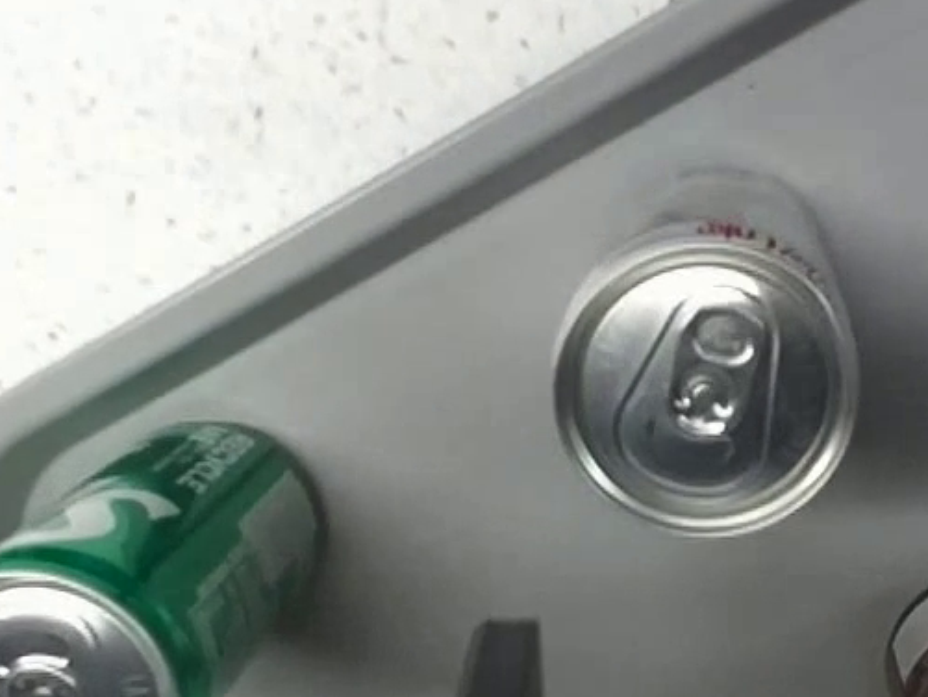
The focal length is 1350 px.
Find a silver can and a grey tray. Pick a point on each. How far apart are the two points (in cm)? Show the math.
Silver can: pixel (708, 375), depth ≈ 23.8 cm
Grey tray: pixel (873, 69), depth ≈ 31.9 cm
Gap in the image plane ≈ 9.1 cm
Depth gap = 31.9 − 23.8 = 8.1 cm
Straight-line distance = √(gap in the image plane² + depth gap²) = √(9.1² + 8.1²) = 12.2 cm
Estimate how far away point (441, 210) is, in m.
0.33
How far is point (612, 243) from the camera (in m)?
0.34
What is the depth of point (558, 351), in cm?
24.2
